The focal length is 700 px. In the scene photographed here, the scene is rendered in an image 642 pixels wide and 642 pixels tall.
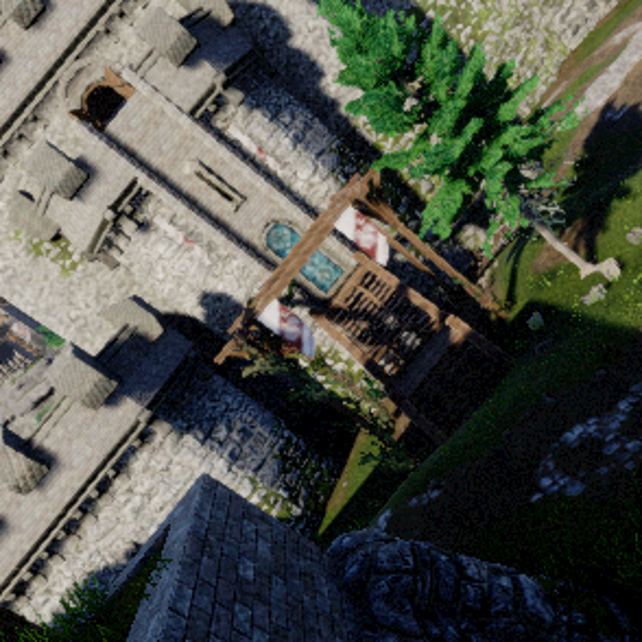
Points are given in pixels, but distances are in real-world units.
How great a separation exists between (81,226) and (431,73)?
1827cm

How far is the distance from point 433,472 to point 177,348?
16.2 meters

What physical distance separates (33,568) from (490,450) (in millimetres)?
21219

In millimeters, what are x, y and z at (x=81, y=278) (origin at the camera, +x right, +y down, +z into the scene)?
(-10690, -1921, 35129)

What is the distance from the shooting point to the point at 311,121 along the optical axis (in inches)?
1294

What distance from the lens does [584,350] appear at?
53.7ft

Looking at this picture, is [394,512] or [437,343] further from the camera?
[437,343]

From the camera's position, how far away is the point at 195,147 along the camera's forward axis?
3124cm

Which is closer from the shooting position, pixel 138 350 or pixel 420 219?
pixel 138 350

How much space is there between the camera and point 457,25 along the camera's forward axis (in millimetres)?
42336

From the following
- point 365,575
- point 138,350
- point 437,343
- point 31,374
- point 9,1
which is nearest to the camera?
point 365,575

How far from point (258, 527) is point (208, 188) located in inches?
987

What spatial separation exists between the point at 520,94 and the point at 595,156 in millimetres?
12112

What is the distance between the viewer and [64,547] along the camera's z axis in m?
29.1

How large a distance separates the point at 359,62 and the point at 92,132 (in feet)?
49.2

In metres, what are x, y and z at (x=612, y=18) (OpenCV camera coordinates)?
(17.56, -18.19, 40.03)

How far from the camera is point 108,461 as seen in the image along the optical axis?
93.0ft

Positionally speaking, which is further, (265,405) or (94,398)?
(265,405)

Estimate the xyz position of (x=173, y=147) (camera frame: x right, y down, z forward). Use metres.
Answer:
(-5.86, -7.24, 31.19)

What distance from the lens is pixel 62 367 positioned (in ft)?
88.9

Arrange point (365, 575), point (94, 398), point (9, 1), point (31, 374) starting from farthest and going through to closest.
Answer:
point (31, 374) → point (9, 1) → point (94, 398) → point (365, 575)

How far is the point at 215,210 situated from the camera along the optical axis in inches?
1245

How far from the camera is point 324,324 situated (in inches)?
1128
